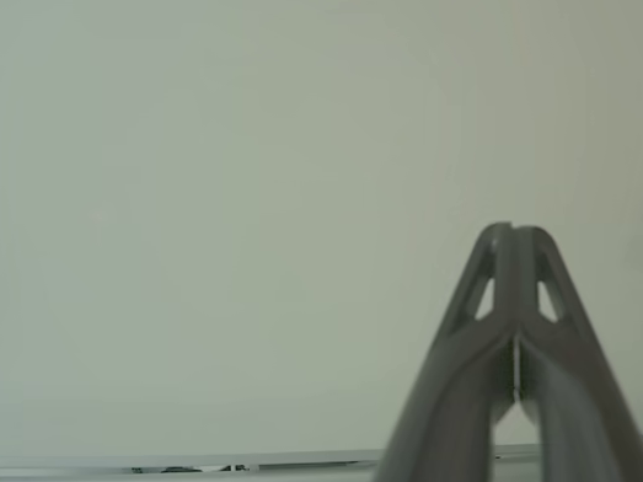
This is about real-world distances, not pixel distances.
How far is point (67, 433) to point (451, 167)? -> 66.4 cm
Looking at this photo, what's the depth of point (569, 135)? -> 64.6 cm
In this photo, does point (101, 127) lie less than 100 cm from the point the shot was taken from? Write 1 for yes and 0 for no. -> 1
